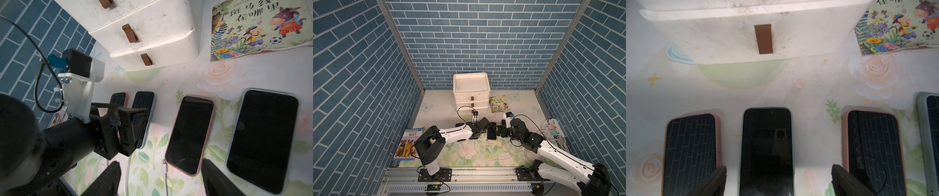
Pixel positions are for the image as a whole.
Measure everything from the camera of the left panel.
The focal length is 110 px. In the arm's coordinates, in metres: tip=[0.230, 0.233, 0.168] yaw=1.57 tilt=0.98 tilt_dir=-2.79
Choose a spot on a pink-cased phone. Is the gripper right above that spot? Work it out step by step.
Pink-cased phone: at (189, 134)
Spot straight below the gripper: (193, 159)
Error right in the picture ≈ -0.003 m
Error up in the picture ≈ 0.046 m
Picture right, in the arm's axes = (cos(yaw), sin(yaw)) = (cos(1.57), sin(1.57)) = (0.001, 1.000)
Picture up, in the arm's axes = (-sin(yaw), cos(yaw)) = (-1.000, 0.001)
Move = error right × picture right + error up × picture up = -0.003 × (0.001, 1.000) + 0.046 × (-1.000, 0.001) = (-0.046, -0.003) m
Goal = tip + move = (0.230, 0.233) + (-0.046, -0.003) = (0.184, 0.230) m
Distance to move = √((-0.046)² + (-0.003)²) = 0.046 m
Lined up (within 0.02 m)? 0.046 ≥ 0.02, so no
